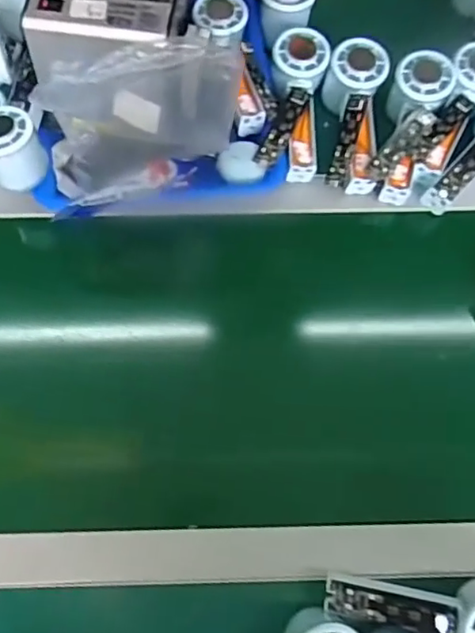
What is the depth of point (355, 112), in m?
0.58
